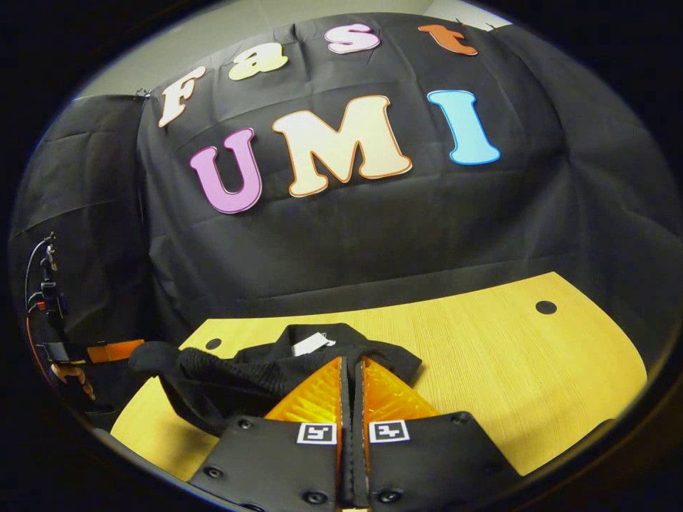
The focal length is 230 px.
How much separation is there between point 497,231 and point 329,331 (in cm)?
61.0

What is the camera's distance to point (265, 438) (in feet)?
0.17

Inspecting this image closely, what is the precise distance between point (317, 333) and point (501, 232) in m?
0.65

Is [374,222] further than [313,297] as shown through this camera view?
No

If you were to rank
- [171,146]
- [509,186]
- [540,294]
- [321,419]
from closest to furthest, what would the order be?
1. [321,419]
2. [540,294]
3. [509,186]
4. [171,146]

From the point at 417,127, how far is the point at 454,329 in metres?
0.61

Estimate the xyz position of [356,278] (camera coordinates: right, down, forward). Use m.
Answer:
(0.049, 0.079, 0.740)

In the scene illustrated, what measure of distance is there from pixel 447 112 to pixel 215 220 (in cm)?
85.0

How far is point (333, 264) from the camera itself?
0.73 meters

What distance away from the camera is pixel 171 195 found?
71.4 cm

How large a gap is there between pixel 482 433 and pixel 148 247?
114.9 cm

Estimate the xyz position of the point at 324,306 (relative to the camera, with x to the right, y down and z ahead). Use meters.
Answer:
(-0.057, 0.193, 0.788)

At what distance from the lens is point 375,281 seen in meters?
0.74

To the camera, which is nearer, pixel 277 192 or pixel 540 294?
pixel 540 294

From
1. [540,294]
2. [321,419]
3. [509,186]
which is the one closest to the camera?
[321,419]

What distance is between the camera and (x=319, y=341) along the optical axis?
0.46 m

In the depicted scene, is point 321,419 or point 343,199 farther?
point 343,199

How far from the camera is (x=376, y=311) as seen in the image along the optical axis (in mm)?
530

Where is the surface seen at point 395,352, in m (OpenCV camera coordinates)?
(0.091, 0.182, 0.356)

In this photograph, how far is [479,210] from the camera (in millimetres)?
612

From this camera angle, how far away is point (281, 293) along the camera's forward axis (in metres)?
0.79

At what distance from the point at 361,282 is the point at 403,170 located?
411 millimetres

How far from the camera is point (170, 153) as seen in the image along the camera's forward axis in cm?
65.9
